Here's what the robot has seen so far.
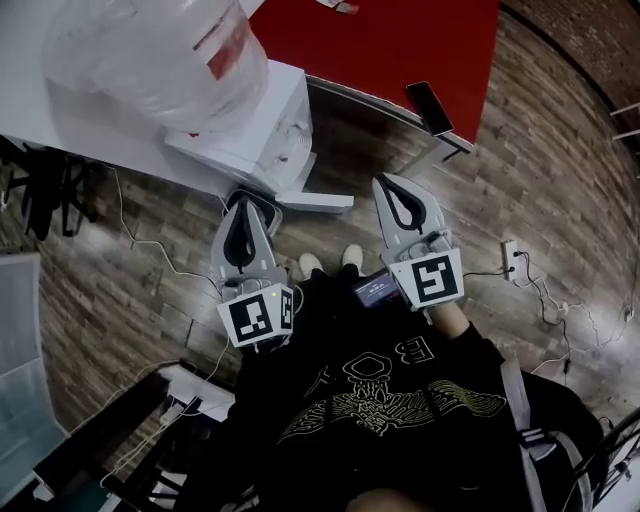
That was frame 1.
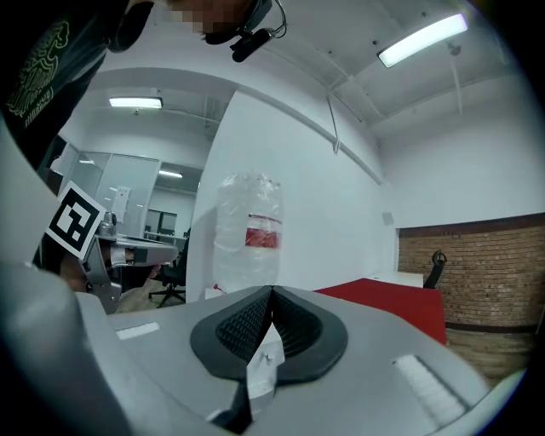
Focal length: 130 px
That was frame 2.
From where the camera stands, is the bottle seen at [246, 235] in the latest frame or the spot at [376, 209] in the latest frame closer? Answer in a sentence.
The bottle seen at [246, 235] in the latest frame sits closer.

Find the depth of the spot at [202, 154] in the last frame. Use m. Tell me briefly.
Roughly 2.16m.

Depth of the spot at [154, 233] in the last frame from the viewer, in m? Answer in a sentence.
It's roughly 3.19m from the lens.

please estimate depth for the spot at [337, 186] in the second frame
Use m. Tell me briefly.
Looks like 1.05m.

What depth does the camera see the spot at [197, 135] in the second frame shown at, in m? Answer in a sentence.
Its depth is about 2.11m.

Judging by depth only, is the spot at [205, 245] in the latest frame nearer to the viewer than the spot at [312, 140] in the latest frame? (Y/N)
Y.

